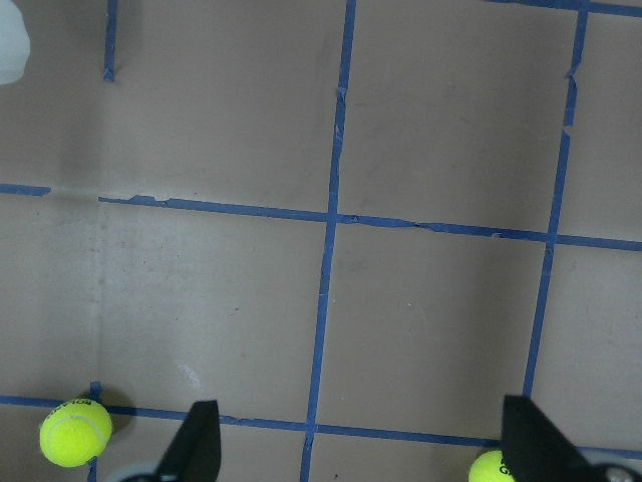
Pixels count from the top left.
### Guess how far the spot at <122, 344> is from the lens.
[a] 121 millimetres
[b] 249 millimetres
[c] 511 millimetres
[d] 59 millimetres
[c]

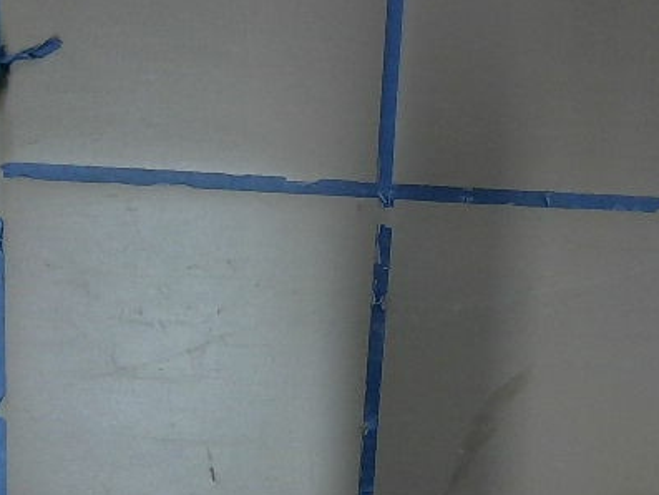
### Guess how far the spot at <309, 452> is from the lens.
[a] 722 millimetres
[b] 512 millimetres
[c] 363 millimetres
[b]

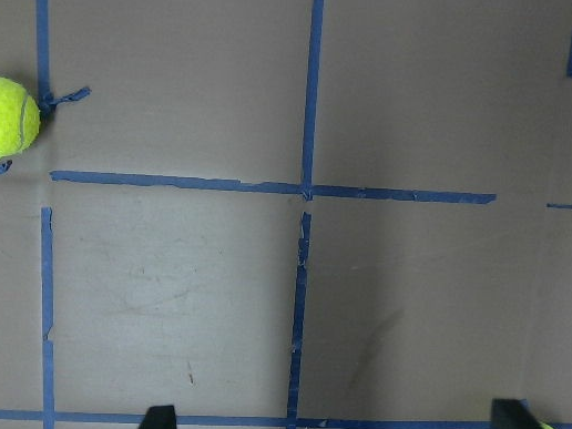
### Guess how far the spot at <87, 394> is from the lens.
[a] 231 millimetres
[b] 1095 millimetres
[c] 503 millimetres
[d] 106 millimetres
[c]

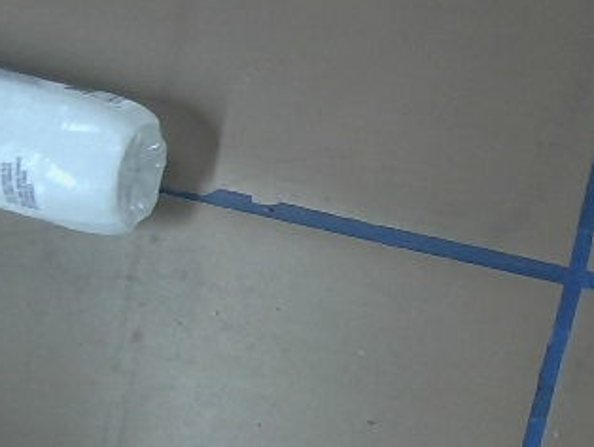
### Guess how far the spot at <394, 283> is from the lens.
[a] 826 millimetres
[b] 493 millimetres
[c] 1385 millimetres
[b]

